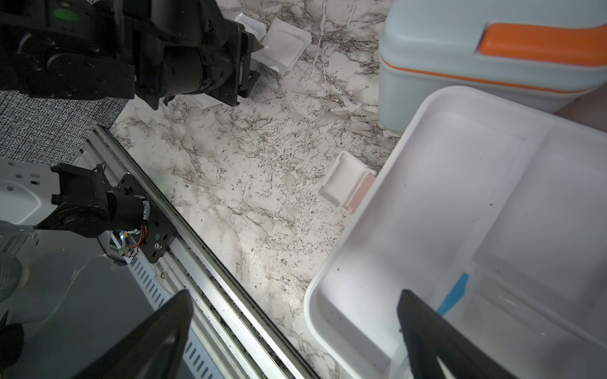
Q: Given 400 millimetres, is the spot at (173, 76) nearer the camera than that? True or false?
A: True
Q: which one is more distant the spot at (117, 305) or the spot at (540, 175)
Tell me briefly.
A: The spot at (117, 305) is more distant.
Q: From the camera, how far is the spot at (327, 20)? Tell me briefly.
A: It's roughly 404 millimetres from the lens.
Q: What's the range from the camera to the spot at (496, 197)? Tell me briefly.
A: I'd say 160 millimetres.
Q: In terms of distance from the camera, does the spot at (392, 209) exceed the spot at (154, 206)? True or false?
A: False
